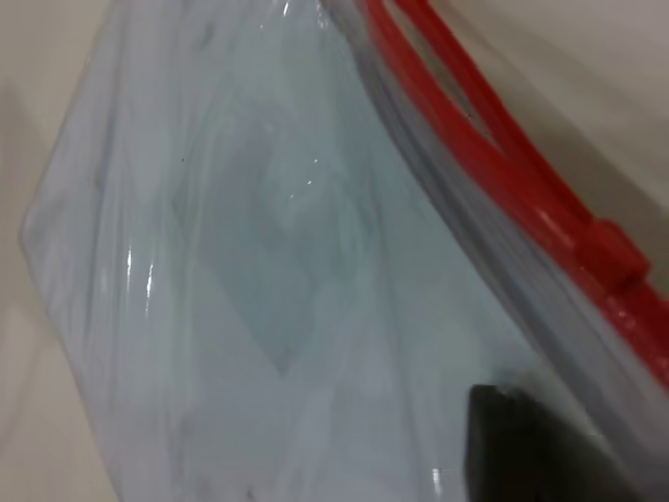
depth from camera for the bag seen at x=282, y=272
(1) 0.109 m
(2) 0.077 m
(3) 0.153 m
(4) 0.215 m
(4)
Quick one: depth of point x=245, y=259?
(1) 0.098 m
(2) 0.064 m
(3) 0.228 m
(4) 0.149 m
(3)
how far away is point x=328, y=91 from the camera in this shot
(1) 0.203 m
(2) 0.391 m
(1)
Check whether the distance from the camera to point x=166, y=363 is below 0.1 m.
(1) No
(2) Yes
(1)
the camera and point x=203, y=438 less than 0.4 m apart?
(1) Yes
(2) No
(1)
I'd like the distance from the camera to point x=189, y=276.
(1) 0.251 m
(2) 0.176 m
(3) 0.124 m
(1)
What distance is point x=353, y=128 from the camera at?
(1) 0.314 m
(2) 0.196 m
(2)
